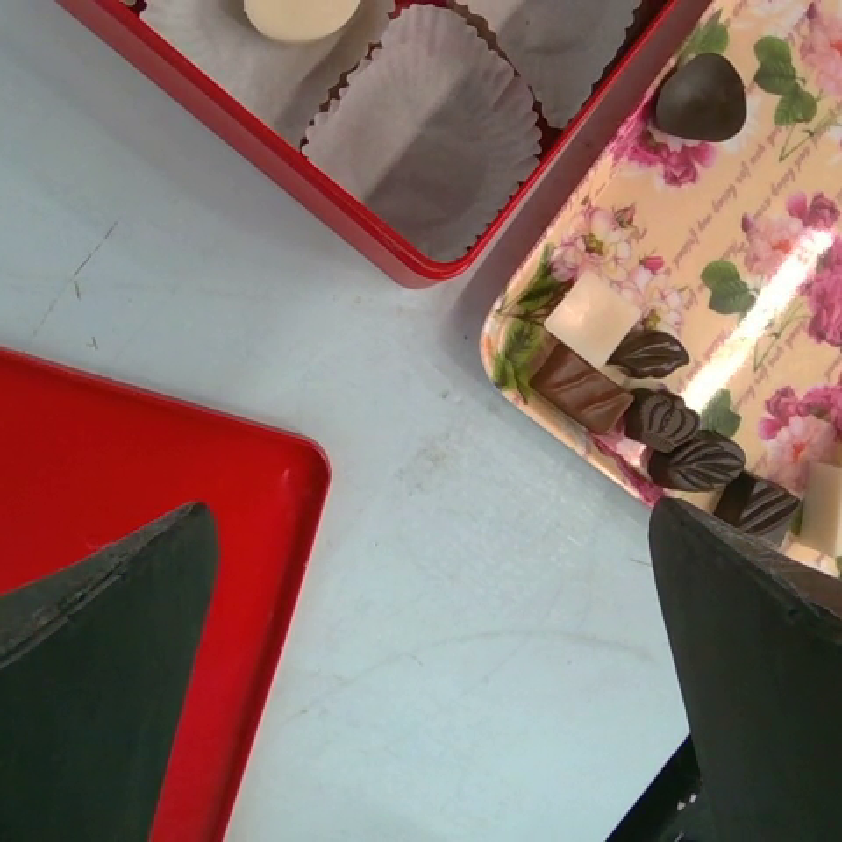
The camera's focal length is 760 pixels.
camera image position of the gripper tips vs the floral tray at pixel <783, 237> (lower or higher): Lower
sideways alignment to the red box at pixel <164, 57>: 8 centimeters to the left
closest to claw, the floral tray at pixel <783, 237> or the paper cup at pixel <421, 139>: The paper cup
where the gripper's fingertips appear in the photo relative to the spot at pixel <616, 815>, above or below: Above
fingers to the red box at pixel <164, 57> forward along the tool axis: 14 centimeters
